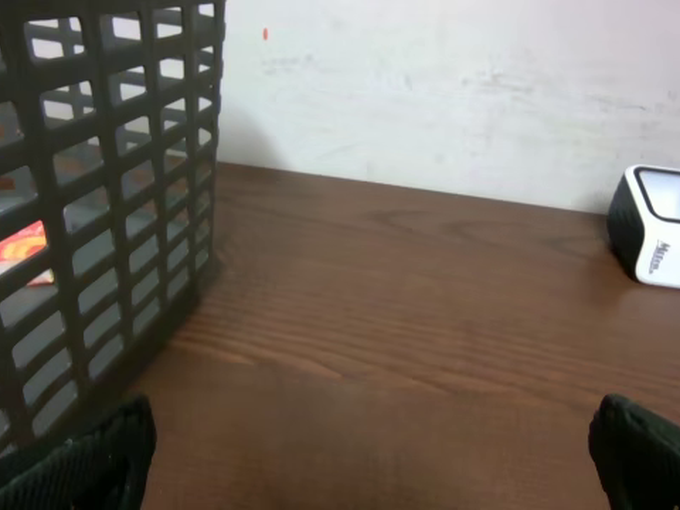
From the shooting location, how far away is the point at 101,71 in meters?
0.191

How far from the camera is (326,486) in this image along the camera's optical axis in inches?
9.83

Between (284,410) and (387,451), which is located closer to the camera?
(387,451)

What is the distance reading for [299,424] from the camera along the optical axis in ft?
0.930

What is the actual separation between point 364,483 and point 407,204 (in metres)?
0.362

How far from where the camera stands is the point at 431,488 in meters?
0.251

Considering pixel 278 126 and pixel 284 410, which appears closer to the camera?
pixel 284 410

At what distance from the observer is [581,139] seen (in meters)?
0.533

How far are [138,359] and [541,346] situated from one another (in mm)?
296

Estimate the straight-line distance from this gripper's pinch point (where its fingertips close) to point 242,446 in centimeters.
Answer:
19.9

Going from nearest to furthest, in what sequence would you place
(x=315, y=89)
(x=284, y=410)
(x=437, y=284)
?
(x=284, y=410)
(x=437, y=284)
(x=315, y=89)

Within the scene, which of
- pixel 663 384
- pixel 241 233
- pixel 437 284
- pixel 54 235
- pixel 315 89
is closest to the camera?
pixel 54 235

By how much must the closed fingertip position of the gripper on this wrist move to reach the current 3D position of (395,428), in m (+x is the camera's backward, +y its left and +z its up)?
(-0.188, -0.030, -0.074)

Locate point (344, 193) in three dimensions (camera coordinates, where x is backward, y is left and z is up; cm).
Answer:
(-56.6, -0.7, 7.6)

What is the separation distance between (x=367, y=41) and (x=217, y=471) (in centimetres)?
45.3

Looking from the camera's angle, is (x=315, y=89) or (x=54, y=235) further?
(x=315, y=89)

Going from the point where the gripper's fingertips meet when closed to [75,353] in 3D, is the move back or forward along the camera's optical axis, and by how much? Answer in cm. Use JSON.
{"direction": "forward", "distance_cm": 14.4}

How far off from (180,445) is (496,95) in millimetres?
476

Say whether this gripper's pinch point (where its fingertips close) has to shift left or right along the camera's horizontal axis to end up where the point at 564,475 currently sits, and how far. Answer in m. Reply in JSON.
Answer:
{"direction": "right", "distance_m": 0.127}

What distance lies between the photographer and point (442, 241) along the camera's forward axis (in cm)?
48.3

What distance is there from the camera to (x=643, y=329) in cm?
37.8

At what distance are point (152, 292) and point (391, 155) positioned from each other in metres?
0.365

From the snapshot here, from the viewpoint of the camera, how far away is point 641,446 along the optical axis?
0.249 ft

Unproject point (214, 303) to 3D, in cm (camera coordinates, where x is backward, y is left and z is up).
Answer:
(-37.5, 9.9, -3.9)

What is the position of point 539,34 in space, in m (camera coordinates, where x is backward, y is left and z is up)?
(-0.483, -0.216, 0.239)

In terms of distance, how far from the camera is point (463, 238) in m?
0.492

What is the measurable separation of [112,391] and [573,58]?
21.16 inches
